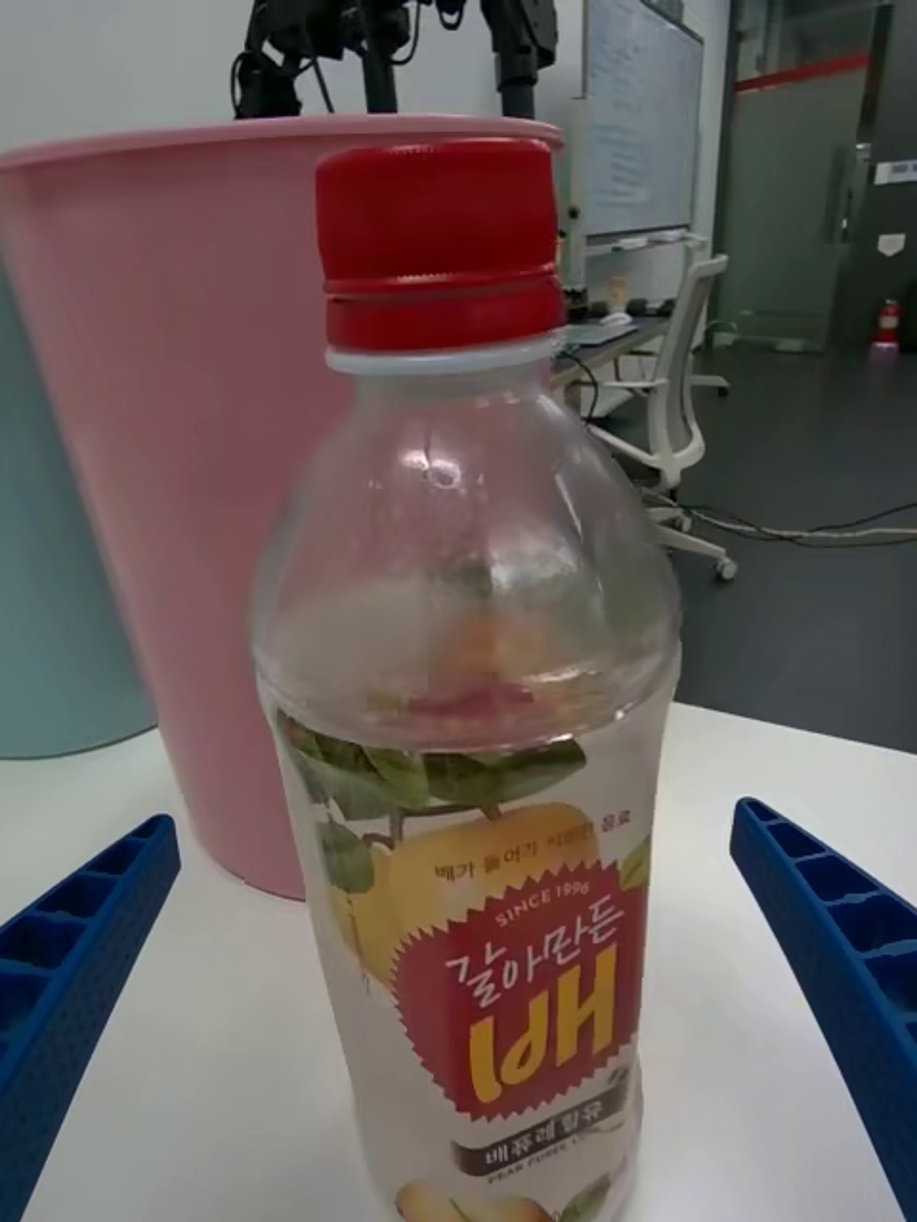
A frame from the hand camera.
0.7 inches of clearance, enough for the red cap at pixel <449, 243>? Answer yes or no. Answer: no
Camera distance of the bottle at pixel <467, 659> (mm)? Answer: It's roughly 94 millimetres from the lens.
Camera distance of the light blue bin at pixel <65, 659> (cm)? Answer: Maybe 31.9 centimetres.
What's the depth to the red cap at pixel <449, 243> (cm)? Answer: 8.4 centimetres from the camera.
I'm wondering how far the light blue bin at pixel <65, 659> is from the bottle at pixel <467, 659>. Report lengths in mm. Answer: 280 millimetres
